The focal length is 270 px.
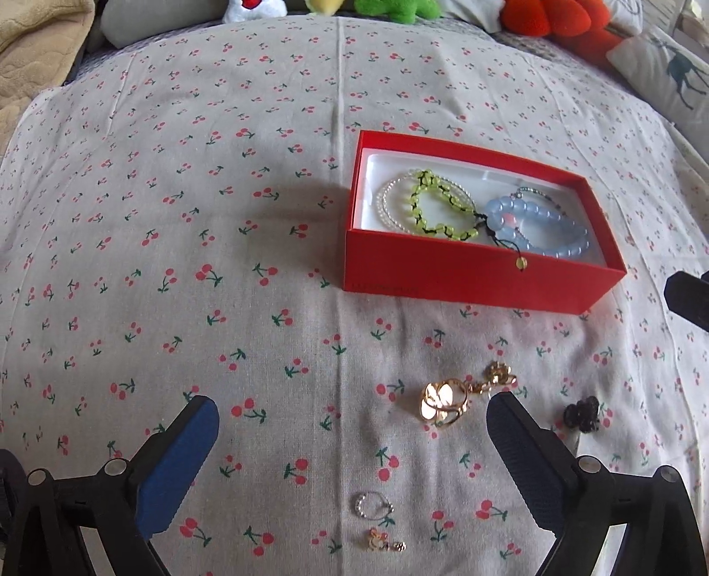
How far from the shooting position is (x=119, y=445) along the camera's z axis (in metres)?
0.140

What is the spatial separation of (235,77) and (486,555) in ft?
1.576

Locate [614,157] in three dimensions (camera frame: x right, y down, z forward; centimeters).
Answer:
(36.0, -19.6, 31.4)

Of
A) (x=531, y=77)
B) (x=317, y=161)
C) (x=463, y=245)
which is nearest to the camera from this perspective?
(x=463, y=245)

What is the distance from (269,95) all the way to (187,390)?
30.4 centimetres

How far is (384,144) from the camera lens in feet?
0.675

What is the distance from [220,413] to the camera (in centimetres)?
15.8

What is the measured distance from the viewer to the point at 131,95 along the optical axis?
0.965 feet

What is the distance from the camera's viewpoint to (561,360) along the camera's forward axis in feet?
0.606

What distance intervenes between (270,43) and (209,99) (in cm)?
11.7

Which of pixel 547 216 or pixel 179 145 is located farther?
pixel 179 145

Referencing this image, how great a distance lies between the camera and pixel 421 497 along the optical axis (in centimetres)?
14.5

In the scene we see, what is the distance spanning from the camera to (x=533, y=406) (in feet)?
0.562

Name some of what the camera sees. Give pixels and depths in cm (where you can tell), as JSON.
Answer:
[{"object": "green bead bracelet", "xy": [437, 210]}, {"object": "small silver ring", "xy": [372, 505]}, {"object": "red box", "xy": [469, 275], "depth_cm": 17.6}, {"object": "blue bead bracelet", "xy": [536, 231]}]

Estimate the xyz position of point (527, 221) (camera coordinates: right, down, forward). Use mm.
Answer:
(117, -52, 195)

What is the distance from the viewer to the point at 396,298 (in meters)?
0.203

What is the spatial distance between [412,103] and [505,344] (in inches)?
10.38

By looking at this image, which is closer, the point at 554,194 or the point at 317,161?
the point at 554,194
